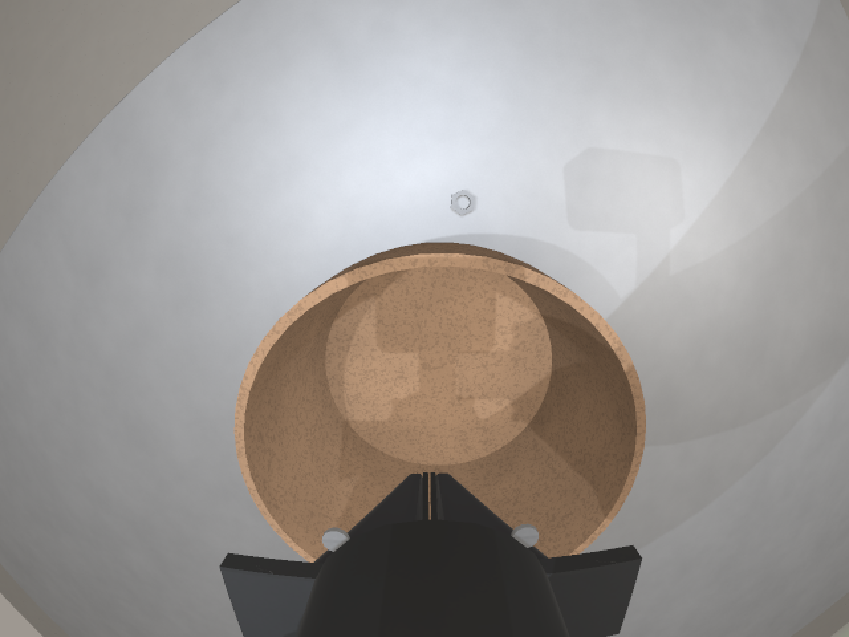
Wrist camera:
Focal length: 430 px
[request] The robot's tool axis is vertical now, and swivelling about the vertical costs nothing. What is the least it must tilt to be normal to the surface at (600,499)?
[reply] 90 degrees
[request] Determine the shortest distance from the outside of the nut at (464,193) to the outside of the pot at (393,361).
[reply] 0.019 m
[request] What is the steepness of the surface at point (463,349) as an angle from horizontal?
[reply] 0 degrees
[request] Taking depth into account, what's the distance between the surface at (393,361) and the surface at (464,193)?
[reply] 0.111 m
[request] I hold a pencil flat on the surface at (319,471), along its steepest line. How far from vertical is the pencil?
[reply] 5 degrees
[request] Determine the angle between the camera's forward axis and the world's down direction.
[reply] 16 degrees
